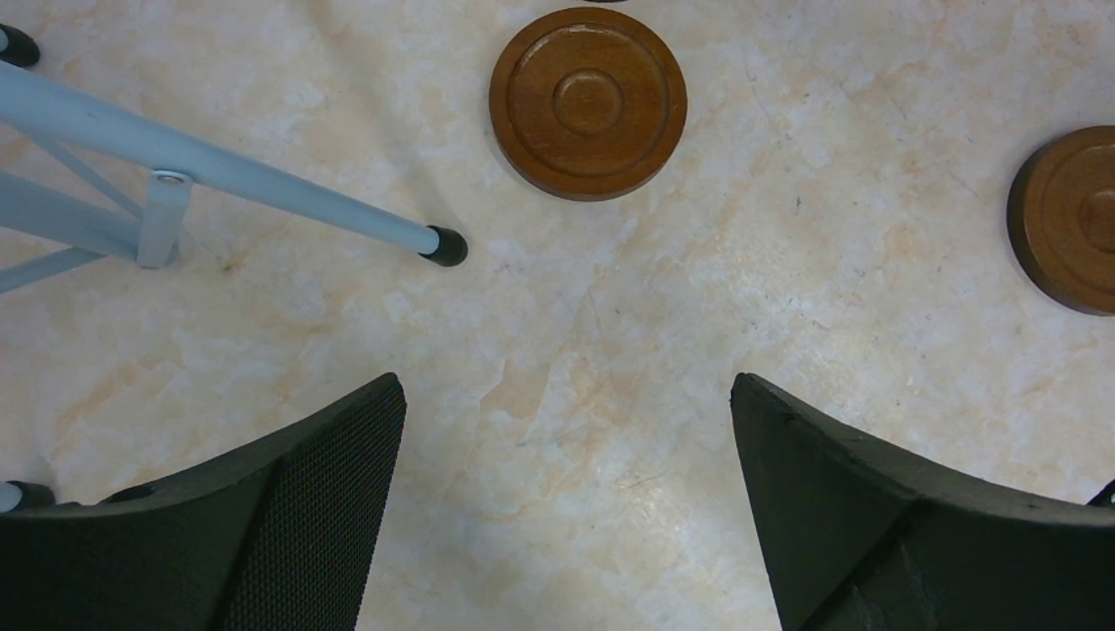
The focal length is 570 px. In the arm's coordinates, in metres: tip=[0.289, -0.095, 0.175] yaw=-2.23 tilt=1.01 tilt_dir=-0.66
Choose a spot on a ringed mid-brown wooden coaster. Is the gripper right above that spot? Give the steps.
Ringed mid-brown wooden coaster: at (587, 97)
Spot straight below the gripper: (564, 394)
Offset right in the picture ≈ 0.012 m
Offset up in the picture ≈ 0.165 m
Picture right, in the arm's axes = (cos(yaw), sin(yaw)) = (cos(-2.23), sin(-2.23)) = (-0.612, -0.790)
Picture up, in the arm's axes = (-sin(yaw), cos(yaw)) = (0.790, -0.612)
Move = offset right × picture right + offset up × picture up = 0.012 × (-0.612, -0.790) + 0.165 × (0.790, -0.612) = (0.123, -0.110) m
New position = tip + move = (0.289, -0.095) + (0.123, -0.110) = (0.412, -0.205) m
Distance to move = √(0.123² + (-0.110)²) = 0.165 m
Lined up (within 0.02 m)? 0.165 ≥ 0.02, so no
